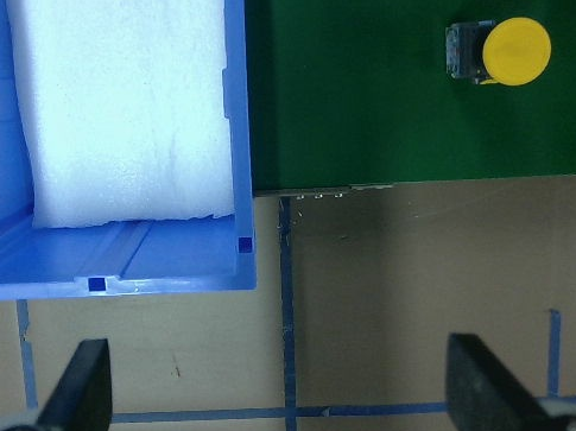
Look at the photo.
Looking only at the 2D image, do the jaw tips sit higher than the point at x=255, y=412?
yes

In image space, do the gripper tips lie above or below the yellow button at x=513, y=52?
below

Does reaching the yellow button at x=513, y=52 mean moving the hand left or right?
right

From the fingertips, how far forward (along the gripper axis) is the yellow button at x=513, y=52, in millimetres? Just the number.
181

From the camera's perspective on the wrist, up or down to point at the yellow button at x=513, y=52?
up

